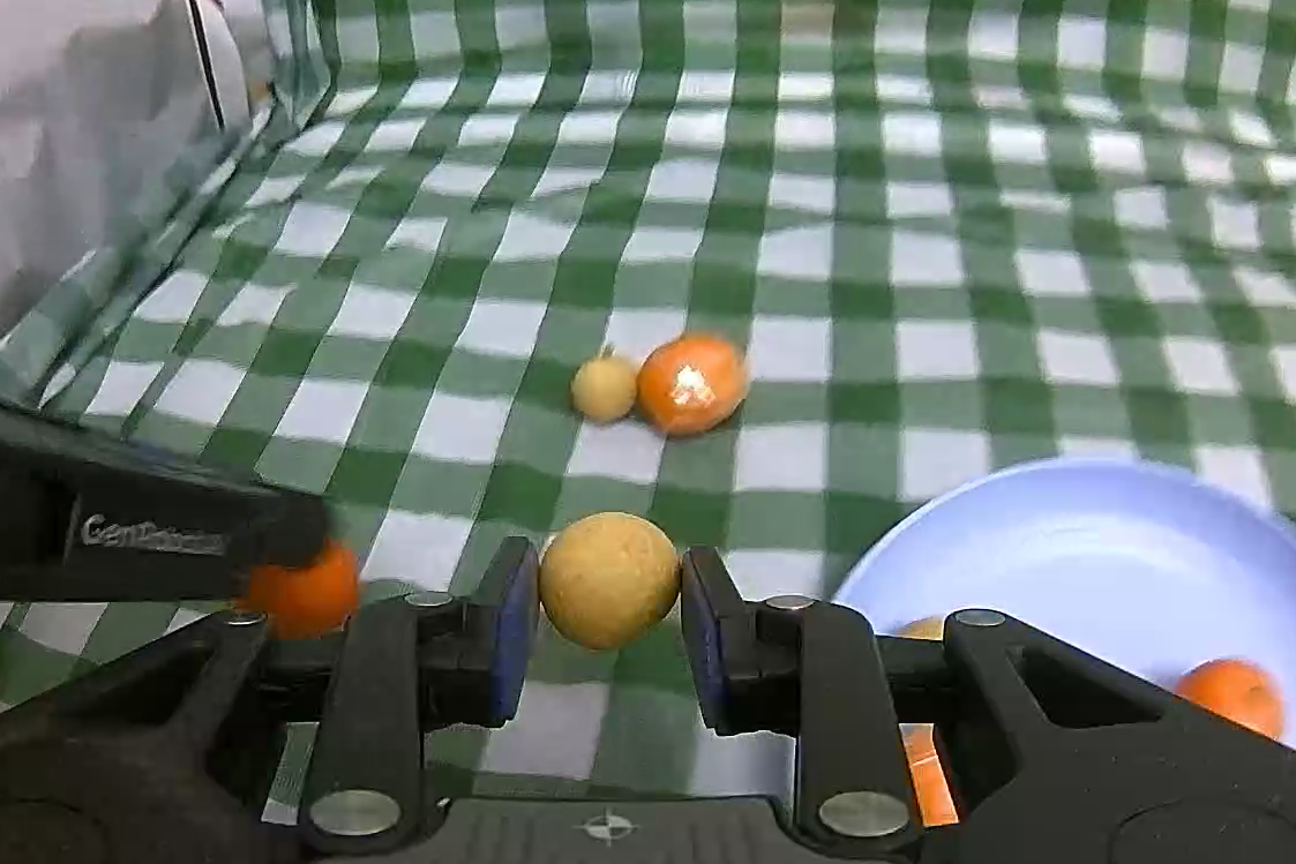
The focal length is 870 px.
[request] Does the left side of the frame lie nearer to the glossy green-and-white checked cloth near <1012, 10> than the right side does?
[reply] no
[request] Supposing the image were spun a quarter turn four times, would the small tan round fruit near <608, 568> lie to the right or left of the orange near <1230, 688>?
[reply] left
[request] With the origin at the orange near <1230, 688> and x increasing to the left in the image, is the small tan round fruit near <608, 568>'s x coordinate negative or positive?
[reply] positive
